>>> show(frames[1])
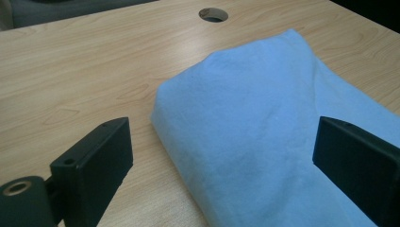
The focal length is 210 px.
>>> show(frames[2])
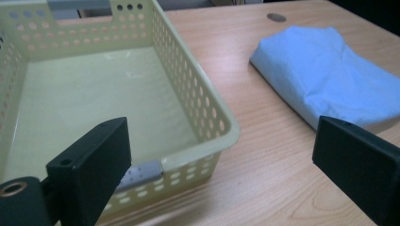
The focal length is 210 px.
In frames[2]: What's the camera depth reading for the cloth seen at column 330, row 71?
29.4 cm
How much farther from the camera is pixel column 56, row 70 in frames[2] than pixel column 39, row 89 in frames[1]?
9.0 cm
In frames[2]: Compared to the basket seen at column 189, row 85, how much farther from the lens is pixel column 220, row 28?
20.9 cm
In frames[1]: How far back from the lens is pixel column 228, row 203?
11.8 cm
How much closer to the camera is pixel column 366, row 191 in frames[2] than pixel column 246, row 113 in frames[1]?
7.9 cm
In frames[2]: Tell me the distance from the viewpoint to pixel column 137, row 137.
24.1 cm
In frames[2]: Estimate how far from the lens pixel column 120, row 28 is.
33.0 cm
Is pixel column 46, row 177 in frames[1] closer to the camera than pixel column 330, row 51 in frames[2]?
yes
